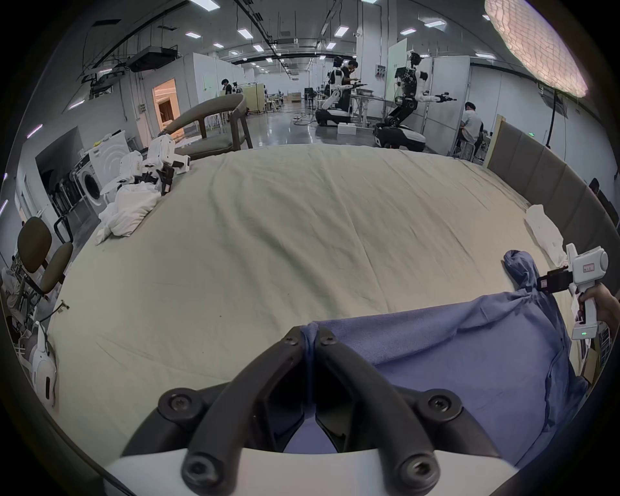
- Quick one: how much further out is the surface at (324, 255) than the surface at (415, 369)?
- 5.3 inches.
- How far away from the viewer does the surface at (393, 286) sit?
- 9.2 inches.
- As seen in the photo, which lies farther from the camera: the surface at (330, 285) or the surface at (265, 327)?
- The surface at (330, 285).
